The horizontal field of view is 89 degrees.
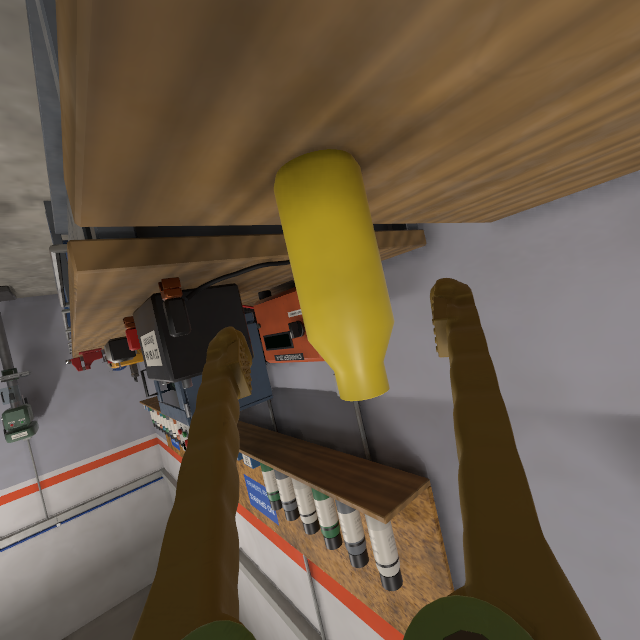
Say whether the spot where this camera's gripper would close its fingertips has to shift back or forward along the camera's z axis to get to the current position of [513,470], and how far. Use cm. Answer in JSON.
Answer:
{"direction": "back", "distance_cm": 11.0}

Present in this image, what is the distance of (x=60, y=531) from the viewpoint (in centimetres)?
397.4

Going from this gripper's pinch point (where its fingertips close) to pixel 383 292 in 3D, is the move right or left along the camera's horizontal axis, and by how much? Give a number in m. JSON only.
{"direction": "right", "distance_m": 0.035}

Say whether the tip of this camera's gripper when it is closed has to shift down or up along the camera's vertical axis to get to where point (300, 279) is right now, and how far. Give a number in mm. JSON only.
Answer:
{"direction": "up", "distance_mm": 31}

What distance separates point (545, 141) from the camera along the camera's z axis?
290mm

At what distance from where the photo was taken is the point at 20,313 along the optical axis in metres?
3.995

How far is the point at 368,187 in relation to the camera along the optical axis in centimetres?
30.4

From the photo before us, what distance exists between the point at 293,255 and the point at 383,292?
6.8 cm

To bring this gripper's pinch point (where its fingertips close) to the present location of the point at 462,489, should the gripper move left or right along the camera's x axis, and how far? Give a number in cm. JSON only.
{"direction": "right", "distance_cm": 1.9}

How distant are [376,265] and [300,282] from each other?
0.054 m

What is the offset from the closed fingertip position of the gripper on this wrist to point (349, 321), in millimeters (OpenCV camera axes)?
(11, -1, 40)

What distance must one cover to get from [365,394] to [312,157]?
0.163 metres

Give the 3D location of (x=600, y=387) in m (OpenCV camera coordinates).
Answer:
(0.524, 0.126, 0.609)

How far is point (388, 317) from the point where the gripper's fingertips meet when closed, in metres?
0.065

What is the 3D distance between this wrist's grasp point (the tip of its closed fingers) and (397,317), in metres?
0.802

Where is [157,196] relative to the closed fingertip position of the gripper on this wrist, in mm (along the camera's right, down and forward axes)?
(-122, -88, 54)

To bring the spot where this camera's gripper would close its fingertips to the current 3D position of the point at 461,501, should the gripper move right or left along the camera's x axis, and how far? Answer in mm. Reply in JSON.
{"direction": "right", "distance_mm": 18}

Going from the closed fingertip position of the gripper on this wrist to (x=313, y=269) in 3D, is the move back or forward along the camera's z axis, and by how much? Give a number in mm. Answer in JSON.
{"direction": "forward", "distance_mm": 44}

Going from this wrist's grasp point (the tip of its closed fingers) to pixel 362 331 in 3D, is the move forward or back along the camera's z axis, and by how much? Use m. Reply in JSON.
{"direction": "forward", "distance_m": 0.040}

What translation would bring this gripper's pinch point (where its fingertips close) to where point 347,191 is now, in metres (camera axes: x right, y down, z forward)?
(0.009, -0.087, 0.042)
